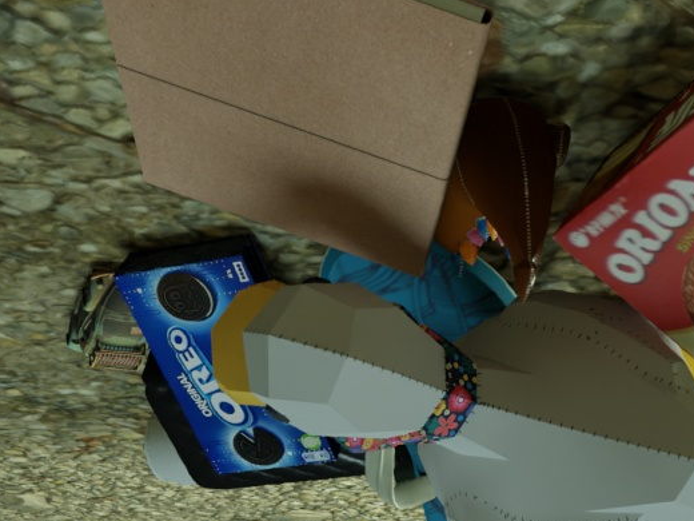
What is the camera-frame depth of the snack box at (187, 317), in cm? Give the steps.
Edges: (176, 245), (280, 471)
Real span parallel to the image plane ≈ 14.4 cm
Span in pixels = √((280 − 176)² + (471 − 245)²) = 249 px
Focal length ≈ 1220 px
Distance from the camera = focal length × real span / span in pixels = 1220 × 14.4 / 249 = 70.6 cm
